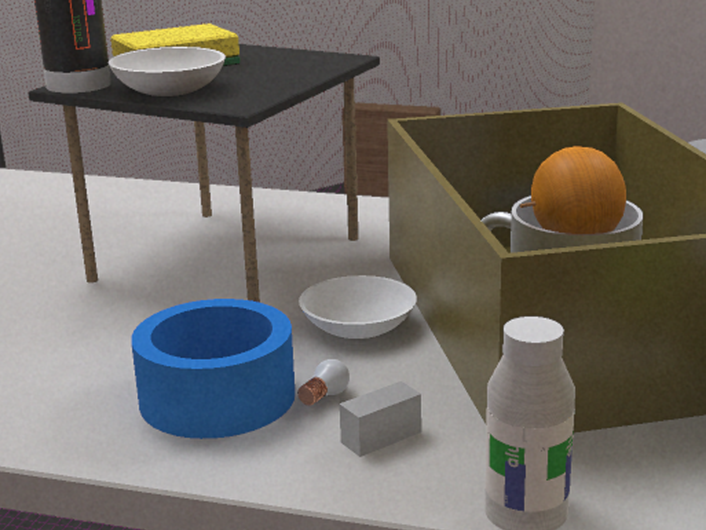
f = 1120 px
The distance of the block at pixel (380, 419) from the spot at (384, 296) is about 19.4 cm.
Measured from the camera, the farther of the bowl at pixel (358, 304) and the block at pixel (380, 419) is the bowl.
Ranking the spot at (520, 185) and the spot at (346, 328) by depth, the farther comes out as the spot at (520, 185).
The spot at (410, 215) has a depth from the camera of 84.4 cm.
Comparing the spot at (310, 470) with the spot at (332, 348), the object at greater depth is the spot at (332, 348).
